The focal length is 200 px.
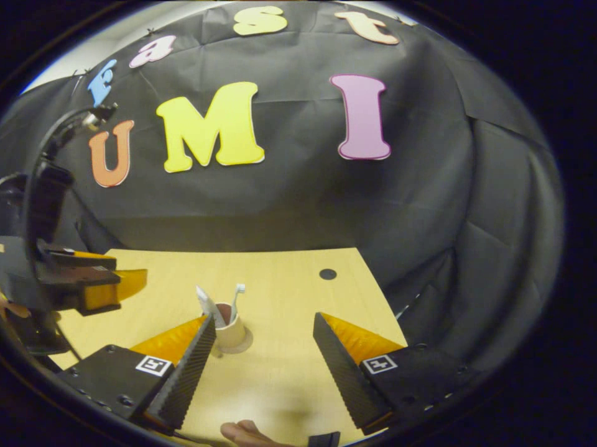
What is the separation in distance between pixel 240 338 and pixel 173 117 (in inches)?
30.31

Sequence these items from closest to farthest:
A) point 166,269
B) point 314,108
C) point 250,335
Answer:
point 250,335
point 314,108
point 166,269

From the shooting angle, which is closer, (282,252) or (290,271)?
(290,271)

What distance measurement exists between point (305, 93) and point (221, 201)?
1.568 ft

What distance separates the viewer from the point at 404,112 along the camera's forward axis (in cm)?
47.2

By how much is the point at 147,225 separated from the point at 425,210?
1060mm

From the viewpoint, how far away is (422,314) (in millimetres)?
738

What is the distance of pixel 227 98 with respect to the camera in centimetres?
47.1

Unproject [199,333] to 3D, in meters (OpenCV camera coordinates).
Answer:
(-0.060, 0.080, 0.096)

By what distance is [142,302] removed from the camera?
1.297 ft

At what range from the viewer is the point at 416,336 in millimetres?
721

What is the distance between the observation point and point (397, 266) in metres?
0.73

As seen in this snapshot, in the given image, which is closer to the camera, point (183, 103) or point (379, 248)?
point (183, 103)

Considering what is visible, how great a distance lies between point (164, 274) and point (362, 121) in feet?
2.73

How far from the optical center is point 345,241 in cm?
70.0

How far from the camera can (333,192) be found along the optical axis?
604mm

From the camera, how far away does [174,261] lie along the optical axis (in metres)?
0.61

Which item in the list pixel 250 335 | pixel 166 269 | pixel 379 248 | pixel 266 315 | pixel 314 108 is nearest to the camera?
pixel 250 335

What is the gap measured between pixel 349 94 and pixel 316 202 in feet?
1.34

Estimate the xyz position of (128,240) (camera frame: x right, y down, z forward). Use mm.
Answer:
(-753, 83, 646)

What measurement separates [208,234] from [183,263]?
0.508ft

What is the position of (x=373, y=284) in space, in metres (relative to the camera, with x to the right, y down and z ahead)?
(0.226, 0.197, 0.533)
